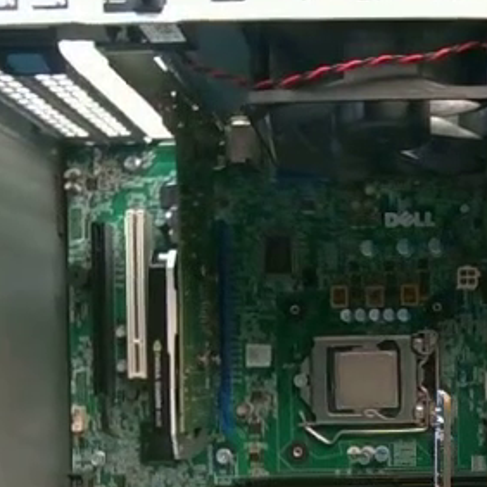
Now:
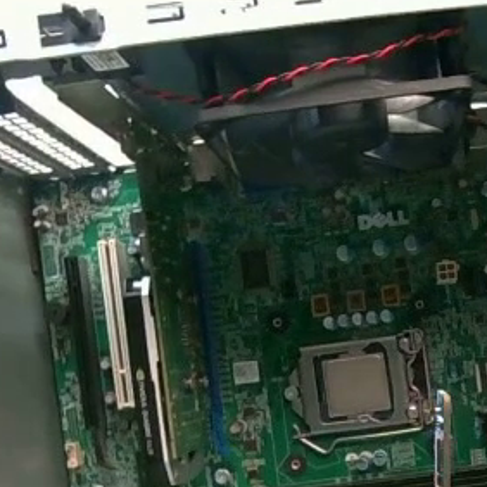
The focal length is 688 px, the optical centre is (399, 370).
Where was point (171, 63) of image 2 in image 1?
[227, 42]
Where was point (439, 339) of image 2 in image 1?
[453, 343]
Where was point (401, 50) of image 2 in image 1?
[454, 55]
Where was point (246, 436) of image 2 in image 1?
[251, 418]
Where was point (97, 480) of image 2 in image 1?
[99, 447]
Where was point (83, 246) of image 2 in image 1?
[111, 213]
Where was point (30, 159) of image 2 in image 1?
[68, 122]
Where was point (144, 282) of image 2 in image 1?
[170, 255]
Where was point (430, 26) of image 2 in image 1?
[485, 34]
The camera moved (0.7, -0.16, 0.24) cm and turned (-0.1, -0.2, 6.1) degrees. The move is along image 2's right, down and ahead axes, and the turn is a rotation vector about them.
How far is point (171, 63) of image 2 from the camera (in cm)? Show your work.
Match in image 1: (227, 42)
Lens distortion: small
Without the rotation = (227, 42) rotated by (0.1, 0.2, -6.1) degrees = (195, 61)
Parallax in x = 195 - 171 = 24 px
Pixels from centre = 195 - 399 = -204 px
Depth = (focal length * move right - pixels from centre * move ahead) / parallax = (688 * 0.7 - (-204) * 0.24) / 24 = (481.6 - (-48.96)) / 24 = 530.56 / 24 = 22.1 cm
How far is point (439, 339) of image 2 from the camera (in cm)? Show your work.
Match in image 1: (453, 343)
Lens distortion: small
Without the rotation = (453, 343) rotated by (0.1, 0.2, -6.1) degrees = (452, 336)
Parallax in x = 452 - 439 = 13 px
Pixels from centre = 452 - 399 = 53 px
Depth = (focal length * move right - pixels from centre * move ahead) / parallax = (688 * 0.7 - 53 * 0.24) / 13 = (481.6 - 12.72) / 13 = 468.88 / 13 = 36.1 cm
